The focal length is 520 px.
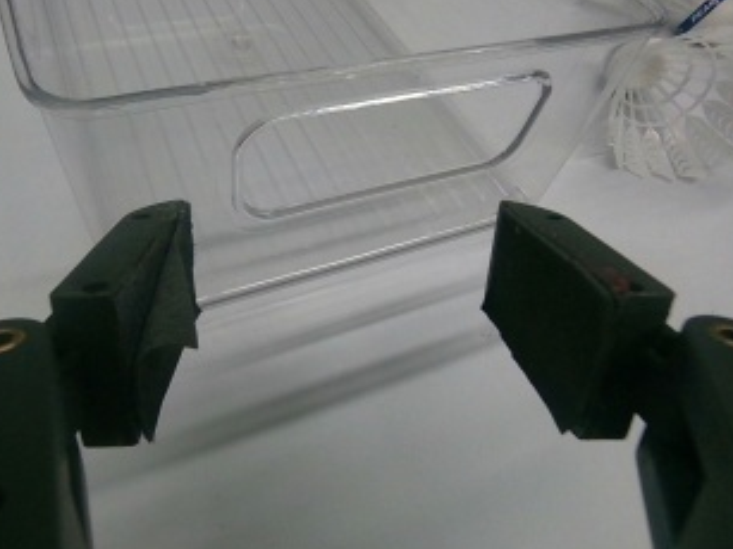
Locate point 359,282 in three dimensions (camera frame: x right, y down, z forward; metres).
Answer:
(-0.003, 0.003, 0.174)

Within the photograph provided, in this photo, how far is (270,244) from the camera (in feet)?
0.572

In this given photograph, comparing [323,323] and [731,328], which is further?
[323,323]

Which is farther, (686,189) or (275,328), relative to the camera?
(686,189)

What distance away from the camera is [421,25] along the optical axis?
27.5 cm

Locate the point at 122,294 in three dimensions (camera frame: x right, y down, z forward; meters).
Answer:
(-0.035, 0.003, 0.072)

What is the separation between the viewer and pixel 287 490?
0.133 m

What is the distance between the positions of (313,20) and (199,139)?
188 millimetres

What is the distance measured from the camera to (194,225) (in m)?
0.121

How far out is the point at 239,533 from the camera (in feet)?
0.408

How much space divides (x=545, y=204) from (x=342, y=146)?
83mm

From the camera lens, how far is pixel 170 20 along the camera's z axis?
23.6 centimetres

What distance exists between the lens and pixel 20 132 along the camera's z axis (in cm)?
18.1

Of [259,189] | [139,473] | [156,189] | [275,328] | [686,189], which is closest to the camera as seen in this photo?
[156,189]

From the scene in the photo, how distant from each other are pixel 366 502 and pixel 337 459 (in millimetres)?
13

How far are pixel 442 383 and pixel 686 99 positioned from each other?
185 millimetres

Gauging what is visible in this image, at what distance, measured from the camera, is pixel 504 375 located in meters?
0.166

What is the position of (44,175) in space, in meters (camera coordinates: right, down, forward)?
(-0.114, -0.035, 0.172)

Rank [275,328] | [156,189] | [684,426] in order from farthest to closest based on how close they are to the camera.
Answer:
[275,328]
[156,189]
[684,426]

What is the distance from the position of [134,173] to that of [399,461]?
0.100m

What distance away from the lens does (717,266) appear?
0.212 metres

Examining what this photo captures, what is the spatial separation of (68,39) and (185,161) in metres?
0.167

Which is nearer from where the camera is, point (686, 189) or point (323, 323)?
point (323, 323)
